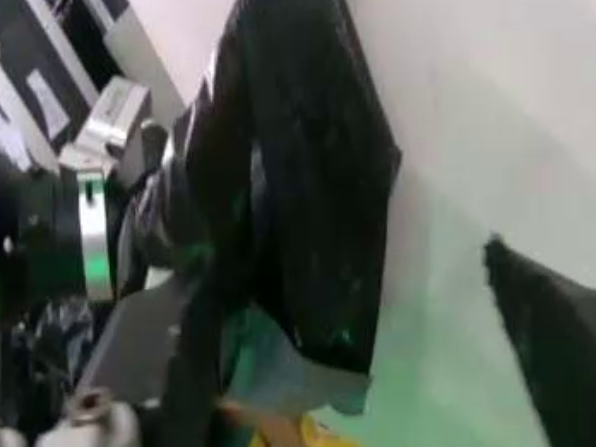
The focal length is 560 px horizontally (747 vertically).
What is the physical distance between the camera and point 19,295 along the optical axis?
28.6 cm

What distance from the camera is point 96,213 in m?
0.282

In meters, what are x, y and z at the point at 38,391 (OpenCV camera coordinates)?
(-0.373, 0.180, 0.777)

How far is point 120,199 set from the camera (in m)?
0.289

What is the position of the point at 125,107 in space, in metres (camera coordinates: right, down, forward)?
(-0.104, -0.052, 0.337)

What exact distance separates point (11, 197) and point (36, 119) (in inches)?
39.97

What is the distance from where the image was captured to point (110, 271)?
289 mm

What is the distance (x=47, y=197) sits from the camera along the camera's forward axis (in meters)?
0.282

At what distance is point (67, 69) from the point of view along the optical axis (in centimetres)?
123.5

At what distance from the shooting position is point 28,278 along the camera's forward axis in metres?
0.283

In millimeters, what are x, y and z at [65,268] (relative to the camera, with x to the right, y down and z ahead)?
(-120, 17, 284)

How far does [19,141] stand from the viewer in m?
1.168

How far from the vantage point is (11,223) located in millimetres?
274
